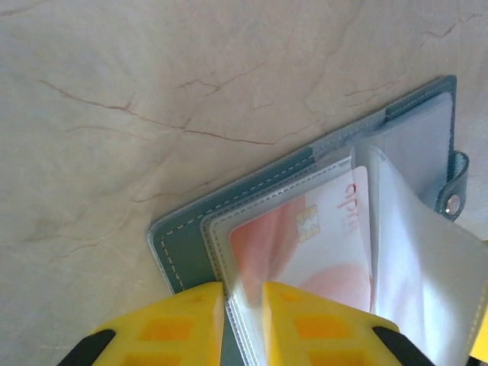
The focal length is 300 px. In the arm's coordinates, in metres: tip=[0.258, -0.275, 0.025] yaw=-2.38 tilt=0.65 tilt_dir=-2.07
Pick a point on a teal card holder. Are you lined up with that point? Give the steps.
Teal card holder: pixel (183, 255)
Where the gripper would land if it went straight down: (239, 294)
Gap right in the image: about -0.016 m
Gap up in the image: about 0.017 m
Image right, in the arm's axes = (cos(yaw), sin(yaw)) = (cos(-2.38), sin(-2.38)) = (-0.724, -0.690)
Image up, in the arm's axes = (-sin(yaw), cos(yaw)) = (0.690, -0.724)
Move = gap right * image right + gap up * image up = -0.016 * (-0.724, -0.690) + 0.017 * (0.690, -0.724) = (0.023, -0.001) m
New position = tip + move = (0.258, -0.275) + (0.023, -0.001) = (0.281, -0.276) m
Distance to move = sqrt(0.023^2 + (-0.001)^2) = 0.023 m
Lined up (within 0.02 m)? 0.023 >= 0.02, so no
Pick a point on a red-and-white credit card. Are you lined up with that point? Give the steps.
Red-and-white credit card: pixel (305, 244)
Where the gripper would land if it went straight down: (239, 294)
Gap right in the image: about 0.028 m
Gap up in the image: about 0.009 m
Image right, in the arm's axes = (cos(yaw), sin(yaw)) = (cos(-2.38), sin(-2.38)) = (-0.724, -0.690)
Image up, in the arm's axes = (-sin(yaw), cos(yaw)) = (0.690, -0.724)
Move = gap right * image right + gap up * image up = 0.028 * (-0.724, -0.690) + 0.009 * (0.690, -0.724) = (-0.014, -0.026) m
New position = tip + move = (0.258, -0.275) + (-0.014, -0.026) = (0.244, -0.301) m
Distance to move = sqrt((-0.014)^2 + (-0.026)^2) = 0.030 m
Lined up (within 0.02 m)? 0.030 >= 0.02, so no
